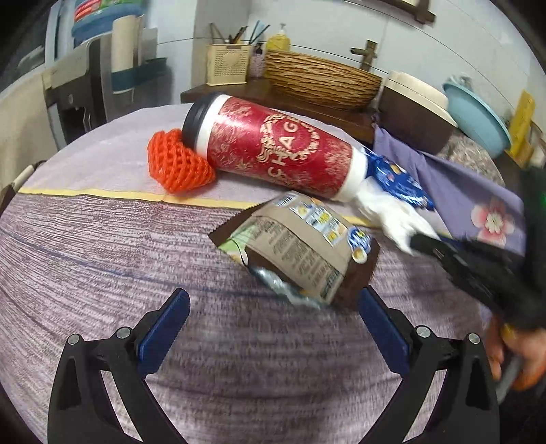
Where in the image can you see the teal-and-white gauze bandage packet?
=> no teal-and-white gauze bandage packet in this image
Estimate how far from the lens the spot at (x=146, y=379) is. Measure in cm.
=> 9.2
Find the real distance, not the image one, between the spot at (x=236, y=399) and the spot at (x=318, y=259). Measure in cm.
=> 12.0
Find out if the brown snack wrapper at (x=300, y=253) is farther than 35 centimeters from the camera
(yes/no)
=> no
